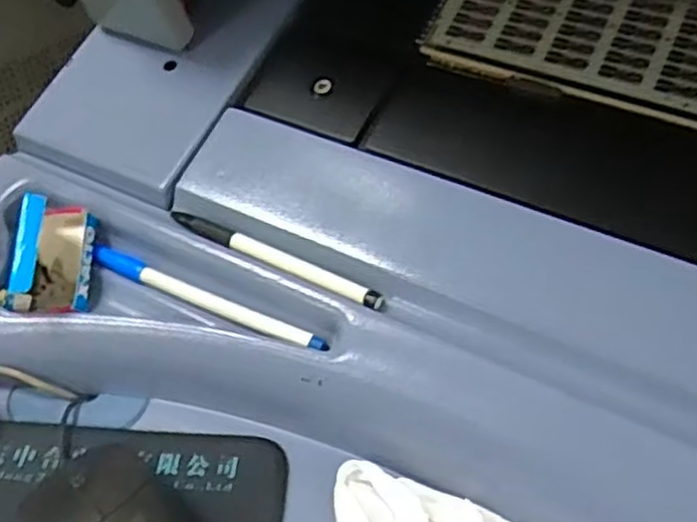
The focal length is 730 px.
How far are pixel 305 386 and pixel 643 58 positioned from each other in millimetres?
255

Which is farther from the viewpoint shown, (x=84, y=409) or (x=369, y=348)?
(x=84, y=409)

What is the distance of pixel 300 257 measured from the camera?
1.285 ft

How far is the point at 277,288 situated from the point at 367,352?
0.06m

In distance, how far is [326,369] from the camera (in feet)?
1.20

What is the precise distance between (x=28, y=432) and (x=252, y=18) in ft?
0.93

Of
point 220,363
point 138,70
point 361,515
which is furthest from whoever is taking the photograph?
point 138,70

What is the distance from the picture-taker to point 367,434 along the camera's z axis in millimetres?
375

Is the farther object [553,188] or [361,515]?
[553,188]

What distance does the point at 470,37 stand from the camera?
428 millimetres

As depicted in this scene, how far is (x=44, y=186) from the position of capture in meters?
0.43

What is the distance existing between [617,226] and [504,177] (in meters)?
0.07

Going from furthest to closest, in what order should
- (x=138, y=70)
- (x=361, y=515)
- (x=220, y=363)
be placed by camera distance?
(x=138, y=70) → (x=220, y=363) → (x=361, y=515)

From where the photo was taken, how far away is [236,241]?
0.40 metres

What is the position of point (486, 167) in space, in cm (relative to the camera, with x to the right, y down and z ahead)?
(7.7, -5.3, 40.9)

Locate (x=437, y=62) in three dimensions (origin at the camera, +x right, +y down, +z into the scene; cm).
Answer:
(5.2, -11.6, 42.7)

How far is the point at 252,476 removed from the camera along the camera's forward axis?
1.229ft

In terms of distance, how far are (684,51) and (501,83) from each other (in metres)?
0.10

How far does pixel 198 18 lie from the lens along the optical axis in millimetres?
469

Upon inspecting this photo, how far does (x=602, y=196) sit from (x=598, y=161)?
19 millimetres

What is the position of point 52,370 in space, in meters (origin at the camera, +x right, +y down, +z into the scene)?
(-0.171, 0.063, 0.421)

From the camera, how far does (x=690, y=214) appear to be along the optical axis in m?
0.38
